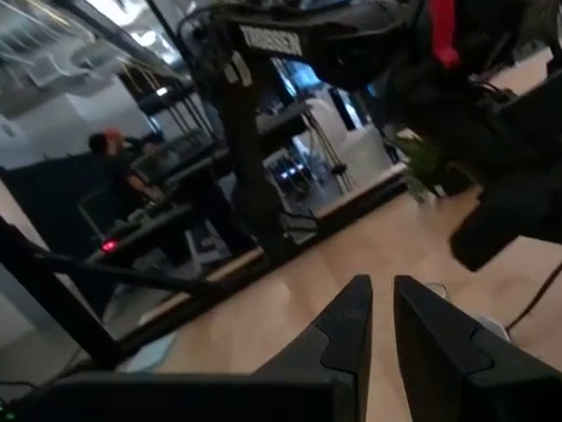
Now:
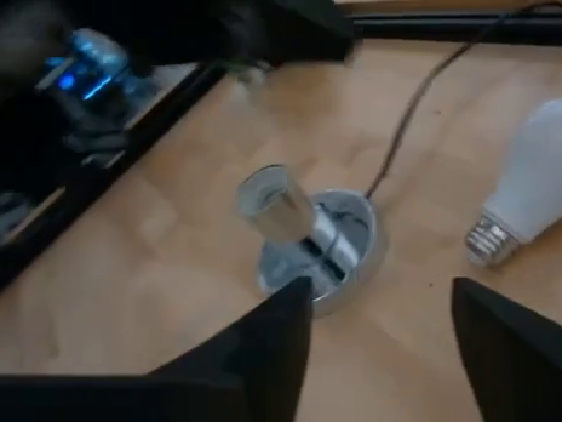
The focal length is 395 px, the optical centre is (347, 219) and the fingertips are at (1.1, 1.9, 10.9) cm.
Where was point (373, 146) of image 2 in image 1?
[520, 284]
